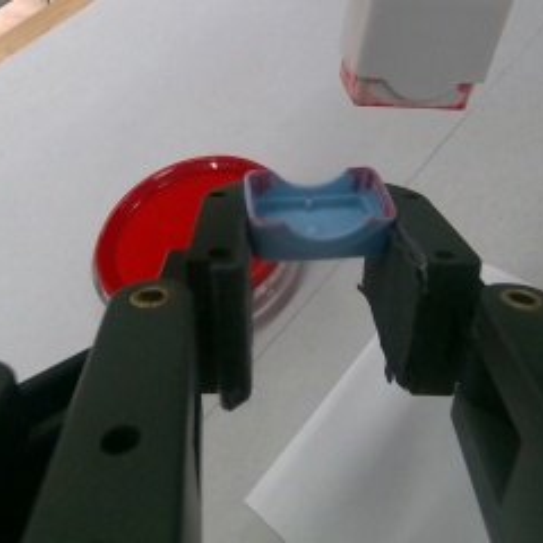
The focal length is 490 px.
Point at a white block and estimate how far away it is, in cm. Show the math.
Position in the image: (424, 53)
Opposite edges: (342, 55), (492, 55)
Span in the image = 492 − 342 = 150 px
Actual span ≈ 2.5 cm
Depth = focal length × actual span / span in the image = 490 × 2.5 / 150 = 8.2 cm
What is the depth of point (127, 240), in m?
0.187
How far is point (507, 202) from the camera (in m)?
0.176
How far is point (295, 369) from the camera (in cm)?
15.6
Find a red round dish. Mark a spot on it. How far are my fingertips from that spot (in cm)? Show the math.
Where the fingertips would meet: at (297, 250), depth ≈ 10.8 cm
Red round dish: at (166, 231), depth ≈ 18.6 cm
Forward = object depth − fingertip depth = 18.6 − 10.8 = 7.8 cm
Right of the fingertips ≈ -4.6 cm
Down from the fingertips ≈ -1.1 cm
Distance = √(forward² + right² + down²) = √(7.8² + (-4.6)² + (-1.1)²) = 9.1 cm
